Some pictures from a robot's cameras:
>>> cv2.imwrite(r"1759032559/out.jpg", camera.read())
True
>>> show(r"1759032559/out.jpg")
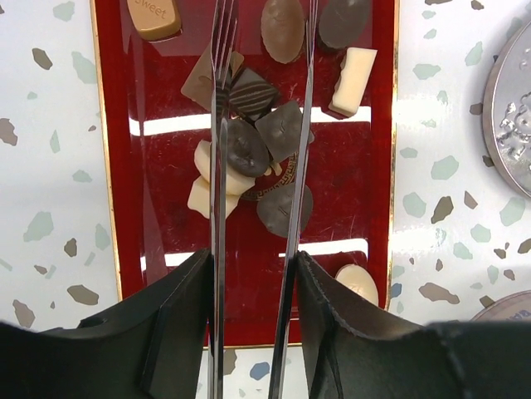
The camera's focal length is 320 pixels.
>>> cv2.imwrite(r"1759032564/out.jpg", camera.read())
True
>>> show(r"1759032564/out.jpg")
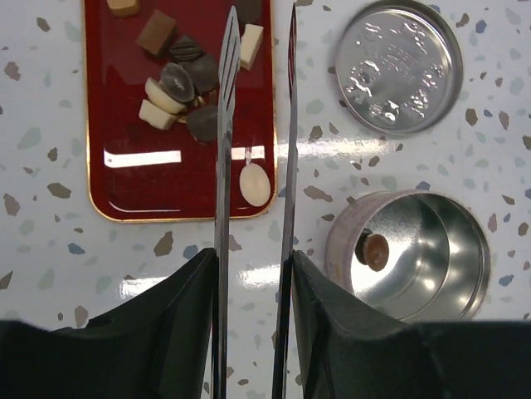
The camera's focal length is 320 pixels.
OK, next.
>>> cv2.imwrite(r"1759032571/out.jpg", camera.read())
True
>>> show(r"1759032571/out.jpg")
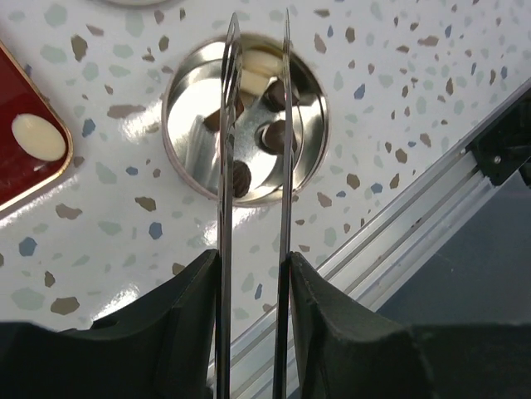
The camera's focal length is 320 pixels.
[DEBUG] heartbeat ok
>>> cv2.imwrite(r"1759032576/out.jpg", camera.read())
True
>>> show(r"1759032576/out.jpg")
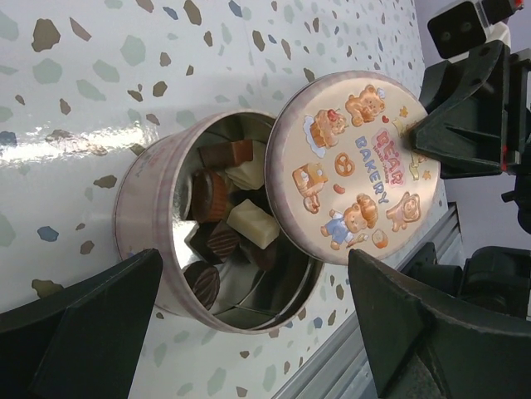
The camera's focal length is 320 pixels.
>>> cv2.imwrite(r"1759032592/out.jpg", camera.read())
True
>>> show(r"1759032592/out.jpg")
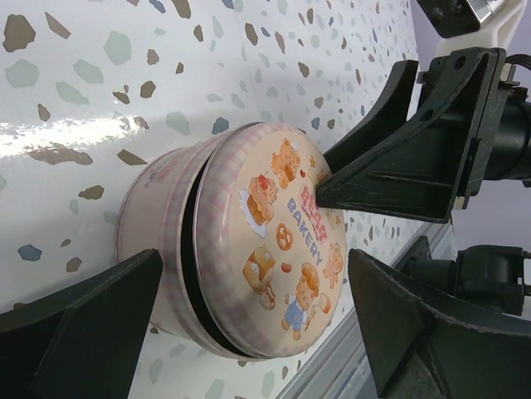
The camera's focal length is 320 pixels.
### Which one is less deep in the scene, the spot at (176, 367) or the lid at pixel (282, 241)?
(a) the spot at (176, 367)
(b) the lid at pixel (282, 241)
(b)

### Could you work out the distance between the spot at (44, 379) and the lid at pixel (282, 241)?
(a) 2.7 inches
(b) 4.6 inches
(b)

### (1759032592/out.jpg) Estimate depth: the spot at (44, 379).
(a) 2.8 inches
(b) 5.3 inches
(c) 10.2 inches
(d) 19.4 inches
(a)

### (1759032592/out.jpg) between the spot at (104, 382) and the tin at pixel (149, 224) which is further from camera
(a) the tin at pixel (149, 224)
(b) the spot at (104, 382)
(a)

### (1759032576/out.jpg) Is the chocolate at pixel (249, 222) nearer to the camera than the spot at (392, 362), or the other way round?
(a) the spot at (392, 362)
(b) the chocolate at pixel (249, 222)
(a)

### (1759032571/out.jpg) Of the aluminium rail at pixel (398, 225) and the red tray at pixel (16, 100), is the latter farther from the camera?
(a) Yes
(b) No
(b)

